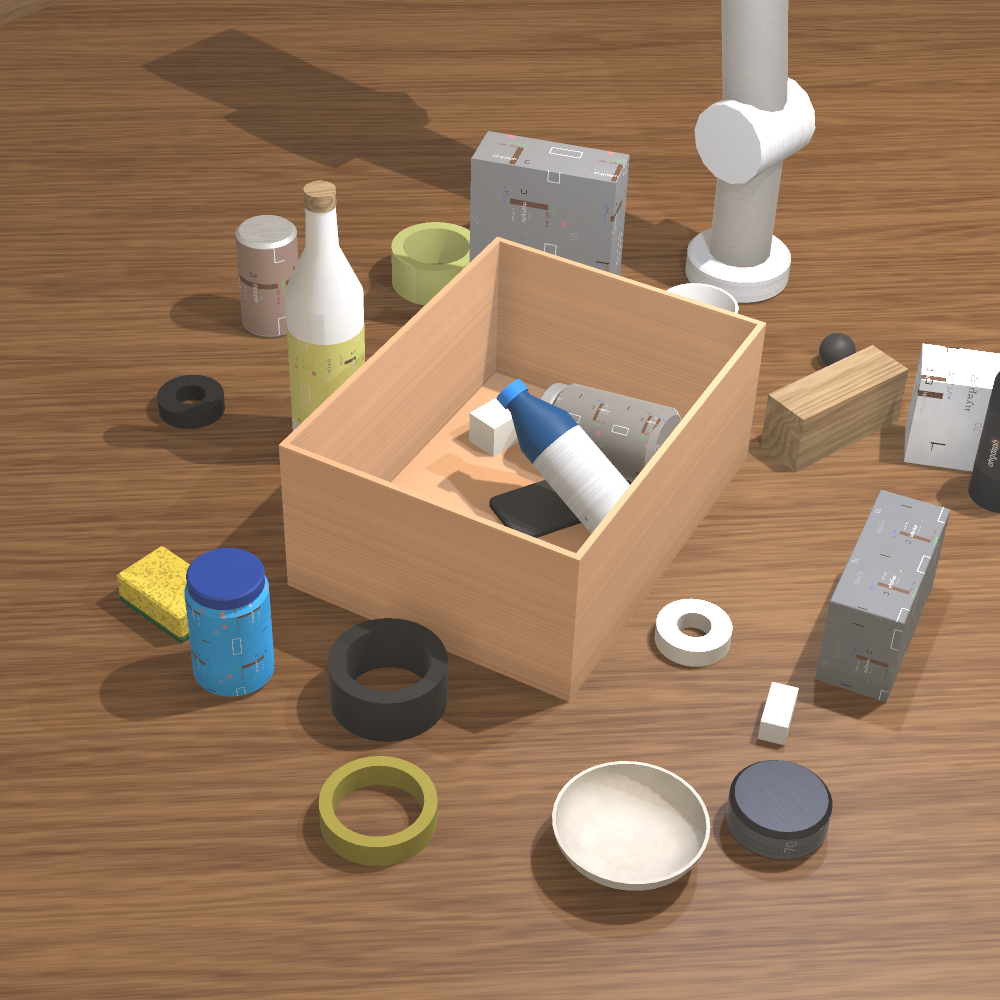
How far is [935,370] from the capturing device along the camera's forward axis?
6.182ft

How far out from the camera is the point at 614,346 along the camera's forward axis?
1.935 m

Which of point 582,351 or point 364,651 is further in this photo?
point 582,351

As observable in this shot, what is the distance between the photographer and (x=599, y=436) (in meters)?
1.843

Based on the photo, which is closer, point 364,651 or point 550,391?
point 364,651

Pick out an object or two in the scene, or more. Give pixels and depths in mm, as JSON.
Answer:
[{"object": "box", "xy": [881, 595], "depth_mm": 1642}, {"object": "block", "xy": [492, 428], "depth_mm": 1906}]

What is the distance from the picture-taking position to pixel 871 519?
1.720 metres

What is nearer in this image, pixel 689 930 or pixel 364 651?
pixel 689 930

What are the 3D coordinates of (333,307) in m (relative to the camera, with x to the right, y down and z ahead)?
(-0.159, -0.184, 1.795)

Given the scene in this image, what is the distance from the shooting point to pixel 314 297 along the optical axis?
1791 millimetres

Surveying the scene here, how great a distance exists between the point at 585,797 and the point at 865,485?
1.736 feet

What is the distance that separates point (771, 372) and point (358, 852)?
0.800 m

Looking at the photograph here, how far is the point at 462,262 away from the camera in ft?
6.955

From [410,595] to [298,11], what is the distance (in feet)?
4.225

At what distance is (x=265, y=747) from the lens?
1.621 meters

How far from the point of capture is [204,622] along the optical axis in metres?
1.604

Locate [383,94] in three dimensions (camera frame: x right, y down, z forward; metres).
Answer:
(-0.156, -0.542, 2.513)

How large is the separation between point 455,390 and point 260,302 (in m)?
0.254
